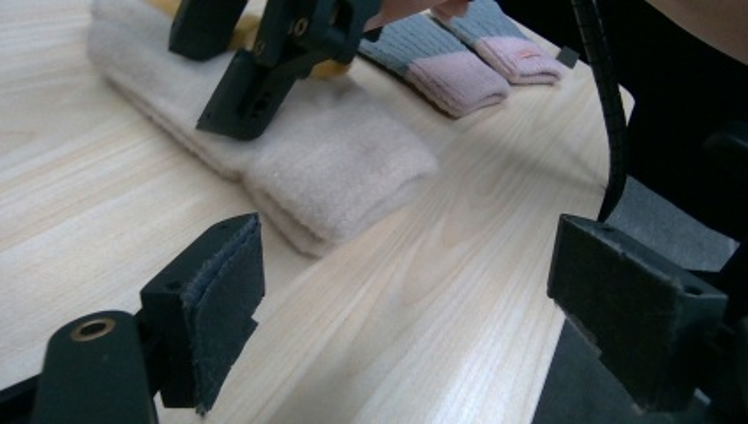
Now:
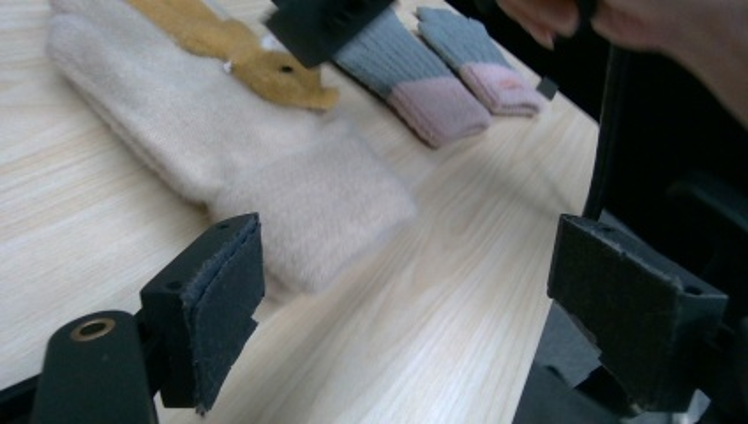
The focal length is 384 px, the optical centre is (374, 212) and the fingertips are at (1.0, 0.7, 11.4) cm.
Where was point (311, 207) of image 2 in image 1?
[333, 163]
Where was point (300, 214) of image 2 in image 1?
[323, 170]
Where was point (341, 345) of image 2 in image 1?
[376, 295]
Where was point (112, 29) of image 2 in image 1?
[142, 30]
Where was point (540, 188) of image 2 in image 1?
[564, 154]
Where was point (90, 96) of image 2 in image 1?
[132, 93]
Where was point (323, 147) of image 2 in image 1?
[342, 112]
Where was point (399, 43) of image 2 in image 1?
[413, 24]
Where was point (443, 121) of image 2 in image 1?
[461, 90]
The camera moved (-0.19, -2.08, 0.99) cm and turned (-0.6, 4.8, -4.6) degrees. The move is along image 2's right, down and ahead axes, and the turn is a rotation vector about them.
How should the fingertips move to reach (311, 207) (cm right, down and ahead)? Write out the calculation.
Same point in image 1: (333, 163)
Lens distortion: small
With the camera's turn undone = (333, 163) rotated by (0.6, -4.8, 4.6) degrees = (304, 154)
Parallax in y = 154 - 207 = -53 px
Pixels from centre = 154 - 212 = -58 px
Depth = (focal length * move down - pixels from centre * move ahead) / parallax = (384 * (-2.08) - (-58) * 0.99) / (-53) = (-798.72 - (-57.42)) / (-53) = -741.3 / (-53) = 14.0 cm
Right of the camera = (x - centre x) * depth / focal length = (311 - 374) * 14.0 / 384 = -2.3 cm
Down from the camera = (y - centre y) * depth / focal length = (207 - 212) * 14.0 / 384 = -0.2 cm
Offset = (right, down, depth) - fingertips = (-2.3, -0.2, 14.0) - (1.0, 0.7, 11.4) = (-3.3, -0.9, 2.6) cm
Between the fingers? no
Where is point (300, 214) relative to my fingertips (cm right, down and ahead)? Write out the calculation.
Same point in image 1: (323, 170)
Lens distortion: small
With the camera's turn undone = (323, 170) rotated by (0.6, -4.8, 4.6) degrees = (294, 160)
Parallax in y = 160 - 214 = -54 px
Pixels from centre = 160 - 212 = -52 px
Depth = (focal length * move down - pixels from centre * move ahead) / parallax = (384 * (-2.08) - (-52) * 0.99) / (-54) = (-798.72 - (-51.48)) / (-54) = -747.24 / (-54) = 13.8 cm
Right of the camera = (x - centre x) * depth / focal length = (300 - 374) * 13.8 / 384 = -2.7 cm
Down from the camera = (y - centre y) * depth / focal length = (214 - 212) * 13.8 / 384 = 0.1 cm
Offset = (right, down, depth) - fingertips = (-2.7, 0.1, 13.8) - (1.0, 0.7, 11.4) = (-3.7, -0.6, 2.4) cm
Between the fingers? no
